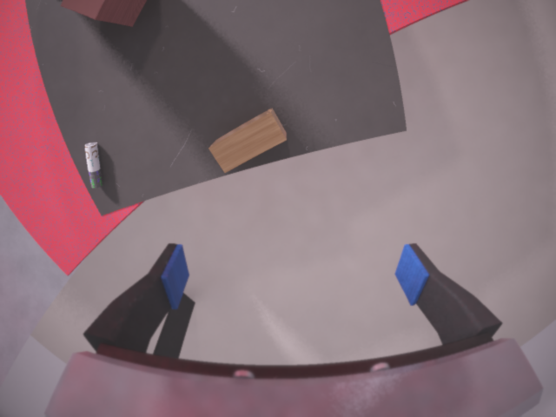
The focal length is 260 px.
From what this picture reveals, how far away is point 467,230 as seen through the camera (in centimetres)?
123.4

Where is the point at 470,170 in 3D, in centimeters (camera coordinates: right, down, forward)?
(96.6, -19.0, 105.9)

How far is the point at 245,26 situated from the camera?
0.18 metres

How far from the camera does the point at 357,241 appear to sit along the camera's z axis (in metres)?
1.26

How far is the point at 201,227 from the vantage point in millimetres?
1238

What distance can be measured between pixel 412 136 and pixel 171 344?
60.71 inches

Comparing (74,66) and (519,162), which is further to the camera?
(519,162)

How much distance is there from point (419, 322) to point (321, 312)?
0.82 metres

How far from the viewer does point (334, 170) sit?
1.09 metres

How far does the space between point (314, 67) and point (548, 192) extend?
200.9 centimetres

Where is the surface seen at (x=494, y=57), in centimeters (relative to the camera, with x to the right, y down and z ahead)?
(100.7, -70.0, 77.3)

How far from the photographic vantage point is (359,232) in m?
1.24

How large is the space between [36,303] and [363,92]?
2.077ft

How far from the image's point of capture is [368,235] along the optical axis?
1249 millimetres

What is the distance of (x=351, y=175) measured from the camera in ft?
3.60

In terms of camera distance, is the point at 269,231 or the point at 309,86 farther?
the point at 269,231

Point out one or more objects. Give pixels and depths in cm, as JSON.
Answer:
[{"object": "battery", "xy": [93, 164], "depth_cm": 23.2}, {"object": "block", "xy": [248, 141], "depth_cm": 20.7}]

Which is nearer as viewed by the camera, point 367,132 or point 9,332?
point 367,132
